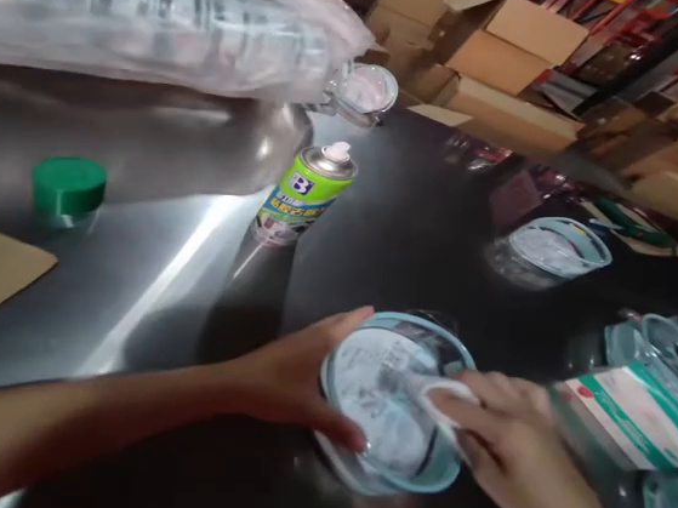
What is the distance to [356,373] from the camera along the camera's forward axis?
0.400m

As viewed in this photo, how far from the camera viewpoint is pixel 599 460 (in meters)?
0.534

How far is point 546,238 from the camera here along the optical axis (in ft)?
2.344

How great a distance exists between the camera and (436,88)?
2.070 metres

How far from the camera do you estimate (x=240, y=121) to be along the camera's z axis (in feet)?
2.155

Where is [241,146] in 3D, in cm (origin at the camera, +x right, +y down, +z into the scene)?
(-18.8, -27.1, 67.7)

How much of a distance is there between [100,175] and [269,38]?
326 millimetres

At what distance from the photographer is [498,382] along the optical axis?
351 mm

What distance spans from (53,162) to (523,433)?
47.5cm

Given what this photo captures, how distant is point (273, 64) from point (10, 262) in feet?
1.416

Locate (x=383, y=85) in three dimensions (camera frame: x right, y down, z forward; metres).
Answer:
(0.104, -0.506, 0.804)

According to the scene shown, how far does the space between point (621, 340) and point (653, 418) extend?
0.167 metres

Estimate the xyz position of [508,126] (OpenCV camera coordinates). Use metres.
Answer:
(0.754, -0.758, 1.680)

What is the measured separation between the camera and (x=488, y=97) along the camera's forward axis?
1751 millimetres

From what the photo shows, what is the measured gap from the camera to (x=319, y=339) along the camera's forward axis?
0.342m

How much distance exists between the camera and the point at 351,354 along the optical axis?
0.412m
